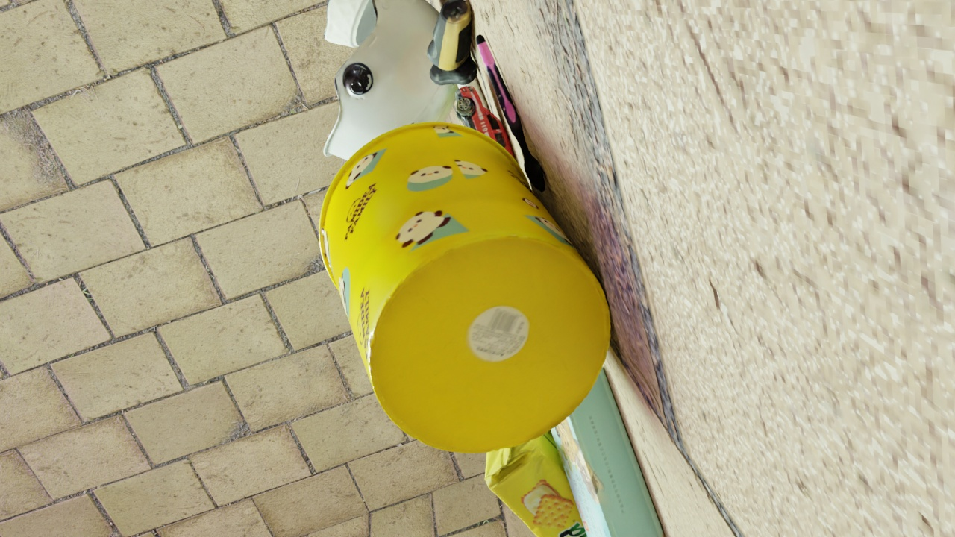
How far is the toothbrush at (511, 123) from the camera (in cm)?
63.2
